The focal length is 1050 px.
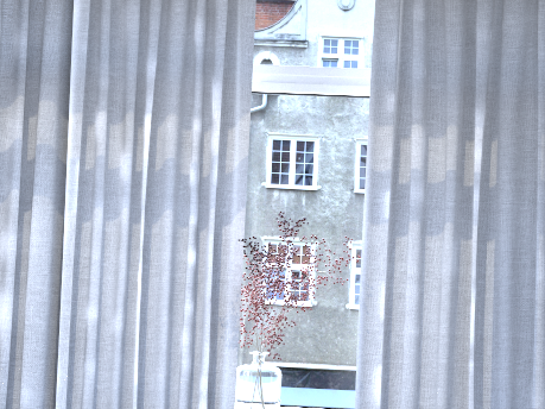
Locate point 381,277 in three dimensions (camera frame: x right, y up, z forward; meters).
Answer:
(0.39, -0.26, 3.77)

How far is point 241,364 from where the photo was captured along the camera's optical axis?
4149mm

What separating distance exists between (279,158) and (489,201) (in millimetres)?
898

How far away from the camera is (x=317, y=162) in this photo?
421 centimetres

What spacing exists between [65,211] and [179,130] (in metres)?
0.51

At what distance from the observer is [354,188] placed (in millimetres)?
4194

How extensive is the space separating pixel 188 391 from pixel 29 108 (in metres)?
1.18

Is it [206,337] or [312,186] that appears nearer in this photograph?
[206,337]

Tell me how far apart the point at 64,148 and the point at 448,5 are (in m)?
1.48

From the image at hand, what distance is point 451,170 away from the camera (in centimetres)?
380

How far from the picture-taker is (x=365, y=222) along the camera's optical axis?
3.80m

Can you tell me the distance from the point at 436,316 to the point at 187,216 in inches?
37.7

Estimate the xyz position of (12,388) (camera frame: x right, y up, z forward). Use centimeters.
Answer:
(-94, -66, 376)

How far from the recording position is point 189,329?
12.4ft

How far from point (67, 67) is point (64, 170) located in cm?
38

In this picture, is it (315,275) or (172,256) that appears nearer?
(172,256)

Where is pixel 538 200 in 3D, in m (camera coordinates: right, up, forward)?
(0.95, 0.01, 3.77)

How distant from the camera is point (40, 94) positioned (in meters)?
3.91

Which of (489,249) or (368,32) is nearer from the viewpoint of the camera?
(489,249)

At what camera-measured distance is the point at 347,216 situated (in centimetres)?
419

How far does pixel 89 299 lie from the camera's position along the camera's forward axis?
3804 mm
